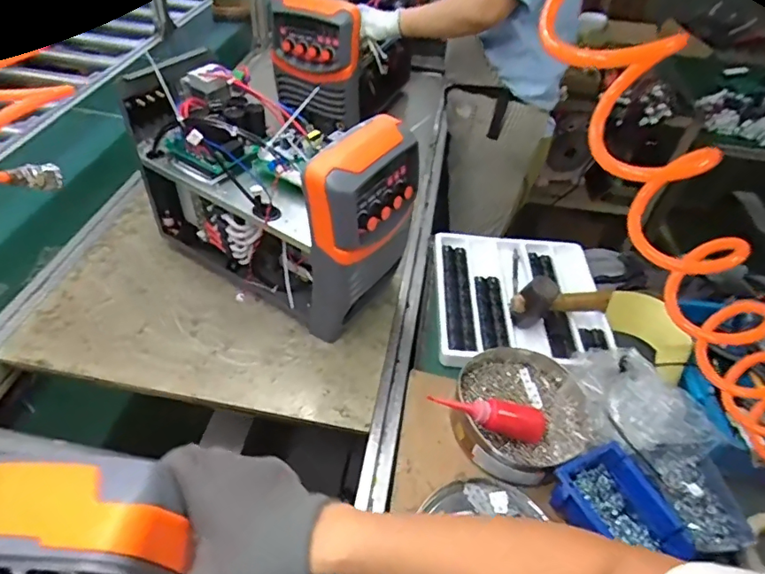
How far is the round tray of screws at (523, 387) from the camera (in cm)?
73.0
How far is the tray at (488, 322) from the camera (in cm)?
91.3
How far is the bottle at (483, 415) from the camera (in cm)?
69.1
